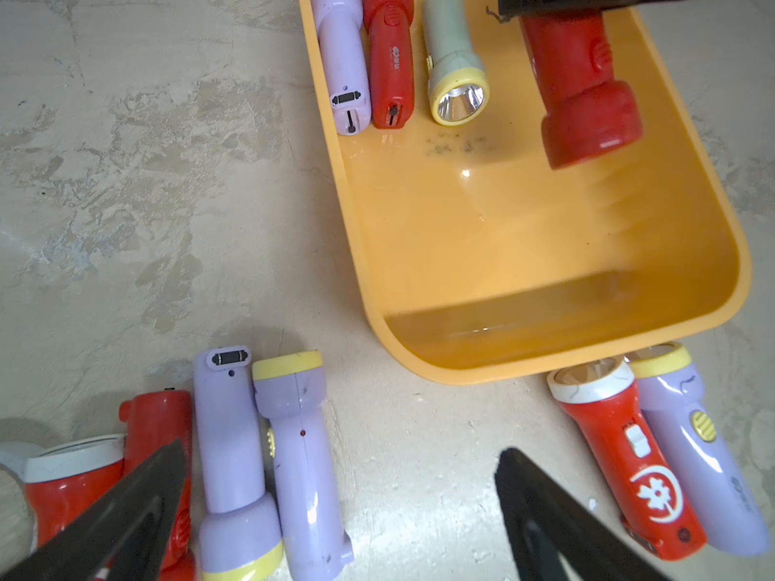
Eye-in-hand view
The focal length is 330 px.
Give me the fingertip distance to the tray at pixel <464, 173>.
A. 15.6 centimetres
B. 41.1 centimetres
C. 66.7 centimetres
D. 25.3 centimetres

D. 25.3 centimetres

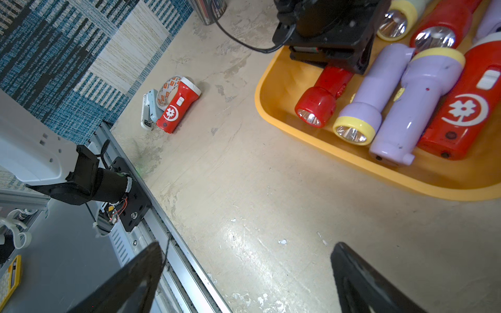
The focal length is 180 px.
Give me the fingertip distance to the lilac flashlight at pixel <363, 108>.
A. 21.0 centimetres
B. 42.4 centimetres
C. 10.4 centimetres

A. 21.0 centimetres

